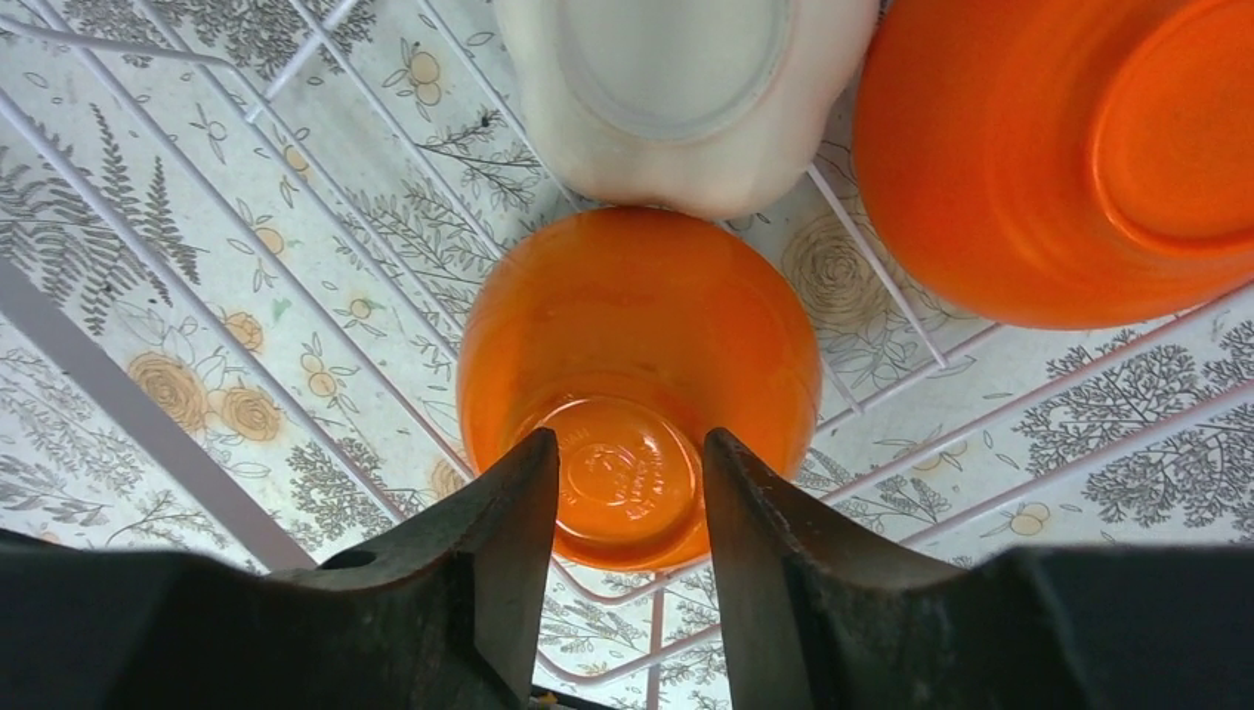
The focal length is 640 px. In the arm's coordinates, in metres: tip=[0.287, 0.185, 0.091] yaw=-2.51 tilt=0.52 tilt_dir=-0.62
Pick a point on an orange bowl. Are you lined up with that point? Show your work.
Orange bowl: pixel (635, 324)
Where the gripper would land: (631, 435)
Offset right in the picture: about -0.002 m
Offset up in the picture: about 0.023 m
Picture right, in the arm's axes = (cos(yaw), sin(yaw)) = (cos(-2.51), sin(-2.51)) = (-0.807, -0.590)
Picture up, in the arm's axes = (-sin(yaw), cos(yaw)) = (0.590, -0.807)
Move = offset right * picture right + offset up * picture up = -0.002 * (-0.807, -0.590) + 0.023 * (0.590, -0.807) = (0.015, -0.017) m
New position = tip + move = (0.287, 0.185) + (0.015, -0.017) = (0.302, 0.168) m
Distance to move = sqrt(0.015^2 + (-0.017)^2) = 0.023 m
Lined up (within 0.02 m)? 0.023 >= 0.02, so no
